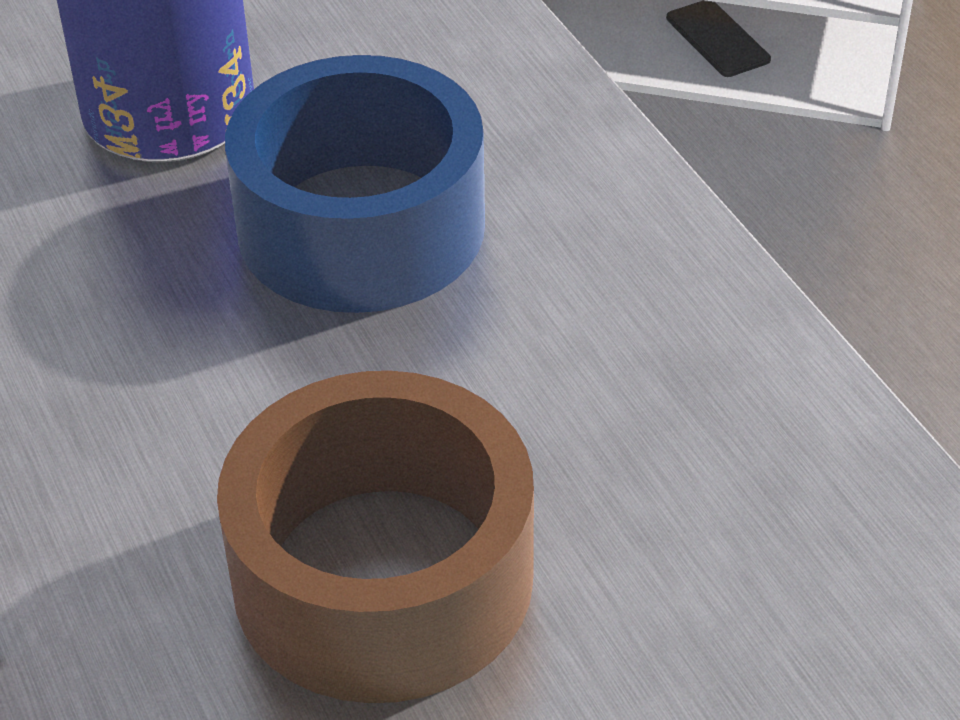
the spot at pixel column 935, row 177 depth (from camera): 219 centimeters
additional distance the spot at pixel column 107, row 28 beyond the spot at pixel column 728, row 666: 13 centimeters
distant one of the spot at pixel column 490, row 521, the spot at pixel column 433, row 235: the spot at pixel column 433, row 235
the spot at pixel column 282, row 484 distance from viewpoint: 64 centimeters
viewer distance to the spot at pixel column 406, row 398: 63 centimeters
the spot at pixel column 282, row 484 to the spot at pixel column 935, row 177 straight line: 168 centimeters
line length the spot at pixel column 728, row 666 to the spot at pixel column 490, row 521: 9 centimeters
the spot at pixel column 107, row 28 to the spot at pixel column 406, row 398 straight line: 22 centimeters
